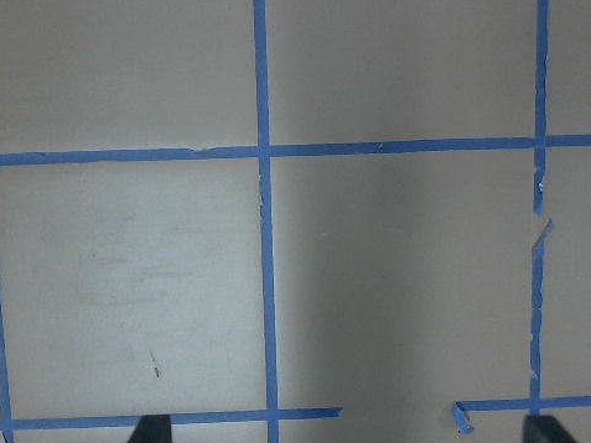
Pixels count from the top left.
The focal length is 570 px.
pixel column 141, row 300 camera distance	51 cm
measured distance pixel column 107, row 307 to pixel column 421, row 324	28 cm
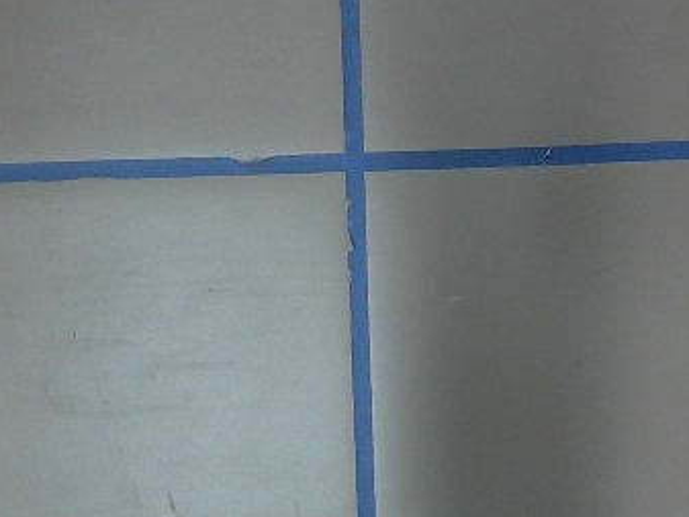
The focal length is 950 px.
pixel column 405, row 148 camera distance	50 cm
measured distance pixel column 78, row 479 to pixel column 416, row 374	19 cm
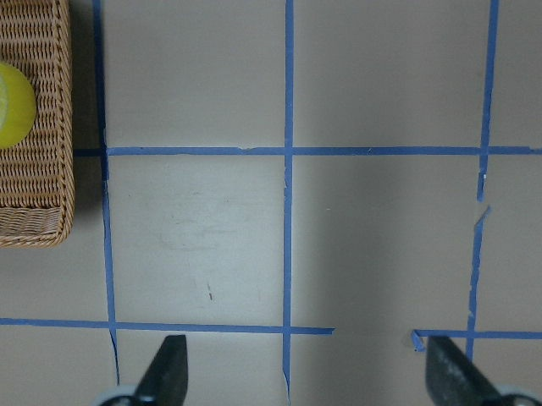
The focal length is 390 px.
pixel column 408, row 340 camera distance	52 cm
measured distance pixel column 136, row 69 to pixel column 124, row 141	9 cm
